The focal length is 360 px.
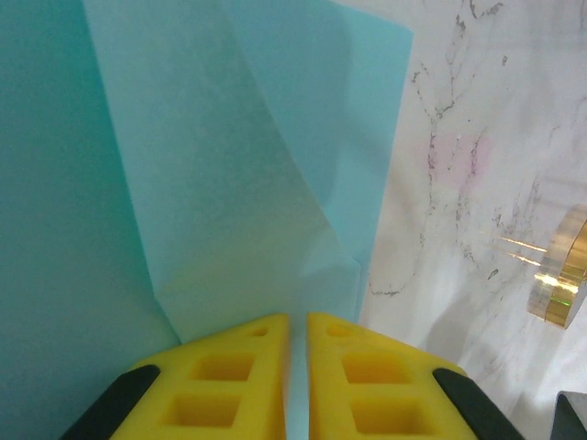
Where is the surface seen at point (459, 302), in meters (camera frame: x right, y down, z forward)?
(0.087, 0.044, 0.185)

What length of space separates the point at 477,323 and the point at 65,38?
9.70 inches

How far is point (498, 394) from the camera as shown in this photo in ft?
1.253

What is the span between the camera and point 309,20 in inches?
2.66

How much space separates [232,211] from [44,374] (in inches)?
1.60

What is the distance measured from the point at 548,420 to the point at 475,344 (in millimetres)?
471

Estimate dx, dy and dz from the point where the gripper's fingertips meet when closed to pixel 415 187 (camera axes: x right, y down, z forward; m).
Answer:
(0.039, -0.040, 0.020)

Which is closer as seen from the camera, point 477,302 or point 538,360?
point 477,302

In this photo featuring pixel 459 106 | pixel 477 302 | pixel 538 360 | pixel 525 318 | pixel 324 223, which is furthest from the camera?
pixel 538 360

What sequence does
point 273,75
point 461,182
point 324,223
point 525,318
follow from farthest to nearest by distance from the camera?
point 525,318, point 461,182, point 324,223, point 273,75

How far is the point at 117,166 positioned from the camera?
54mm

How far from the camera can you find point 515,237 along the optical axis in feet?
0.718

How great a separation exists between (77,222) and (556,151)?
259mm

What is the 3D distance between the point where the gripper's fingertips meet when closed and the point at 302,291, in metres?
0.011

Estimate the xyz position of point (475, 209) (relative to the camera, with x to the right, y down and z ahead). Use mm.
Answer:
(81, -4, 157)

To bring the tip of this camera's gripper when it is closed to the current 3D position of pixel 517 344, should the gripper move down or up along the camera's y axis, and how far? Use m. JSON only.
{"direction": "down", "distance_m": 0.099}

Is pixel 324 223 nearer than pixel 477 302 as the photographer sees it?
Yes

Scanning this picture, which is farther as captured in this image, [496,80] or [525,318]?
[525,318]

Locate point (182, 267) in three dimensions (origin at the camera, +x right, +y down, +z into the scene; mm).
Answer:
(-21, 9, 68)

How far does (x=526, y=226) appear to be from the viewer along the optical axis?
0.745 feet

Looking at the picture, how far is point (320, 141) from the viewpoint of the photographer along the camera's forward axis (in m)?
0.080

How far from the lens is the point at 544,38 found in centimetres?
14.8

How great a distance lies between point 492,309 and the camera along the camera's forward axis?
23.8cm

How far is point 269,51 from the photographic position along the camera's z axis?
2.52 inches

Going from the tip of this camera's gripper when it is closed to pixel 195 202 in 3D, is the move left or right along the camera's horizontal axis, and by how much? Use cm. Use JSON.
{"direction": "left", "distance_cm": 1.9}

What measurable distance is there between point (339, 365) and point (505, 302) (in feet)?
0.807

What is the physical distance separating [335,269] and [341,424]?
5.3 cm
